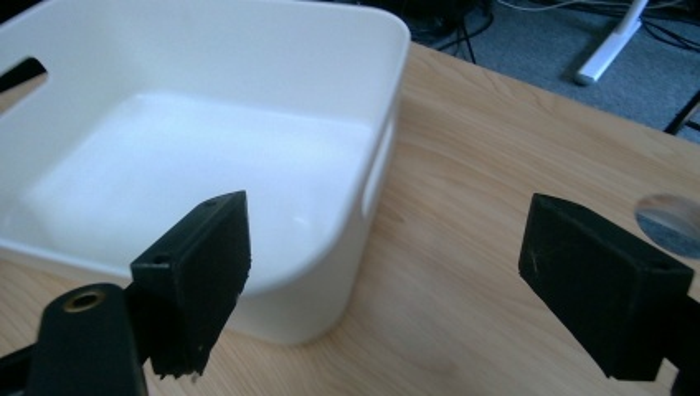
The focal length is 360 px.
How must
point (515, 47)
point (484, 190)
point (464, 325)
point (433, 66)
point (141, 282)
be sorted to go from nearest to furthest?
point (141, 282) → point (464, 325) → point (484, 190) → point (433, 66) → point (515, 47)

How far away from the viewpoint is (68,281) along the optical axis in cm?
22.8

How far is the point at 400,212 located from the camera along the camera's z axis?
0.244 m

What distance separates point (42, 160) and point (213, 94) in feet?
0.468

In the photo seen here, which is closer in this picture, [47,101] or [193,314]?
[193,314]

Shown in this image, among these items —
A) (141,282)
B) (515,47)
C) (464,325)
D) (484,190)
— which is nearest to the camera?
(141,282)

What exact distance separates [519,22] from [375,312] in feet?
5.692

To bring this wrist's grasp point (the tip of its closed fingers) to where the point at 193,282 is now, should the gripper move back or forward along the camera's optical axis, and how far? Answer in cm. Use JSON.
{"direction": "back", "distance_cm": 4.4}

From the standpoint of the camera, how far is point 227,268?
0.082m

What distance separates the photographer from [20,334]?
211mm

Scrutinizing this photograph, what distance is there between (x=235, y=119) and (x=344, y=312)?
20.0 cm

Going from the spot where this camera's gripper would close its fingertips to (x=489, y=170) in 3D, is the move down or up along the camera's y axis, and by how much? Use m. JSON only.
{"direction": "up", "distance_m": 0.026}

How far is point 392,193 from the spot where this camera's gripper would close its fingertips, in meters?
0.144

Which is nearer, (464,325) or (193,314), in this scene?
(193,314)

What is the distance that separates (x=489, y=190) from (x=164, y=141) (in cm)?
26.6

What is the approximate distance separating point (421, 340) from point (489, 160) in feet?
0.477

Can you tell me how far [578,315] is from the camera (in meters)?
0.077

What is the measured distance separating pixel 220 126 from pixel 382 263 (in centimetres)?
19.0

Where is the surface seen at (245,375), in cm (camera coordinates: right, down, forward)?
(-5.5, 9.4, 18.9)

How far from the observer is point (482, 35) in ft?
4.926

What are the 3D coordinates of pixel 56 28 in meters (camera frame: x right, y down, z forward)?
(-0.217, -0.125, 0.264)

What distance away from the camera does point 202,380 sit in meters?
0.188

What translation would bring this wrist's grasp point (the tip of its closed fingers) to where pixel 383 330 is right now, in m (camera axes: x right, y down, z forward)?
(0.010, 0.067, 0.085)

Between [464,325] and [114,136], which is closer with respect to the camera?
[464,325]

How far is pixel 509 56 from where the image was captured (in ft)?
4.586

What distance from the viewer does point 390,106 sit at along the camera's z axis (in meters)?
0.194

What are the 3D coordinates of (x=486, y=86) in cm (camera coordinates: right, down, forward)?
(12.4, -10.1, 32.5)
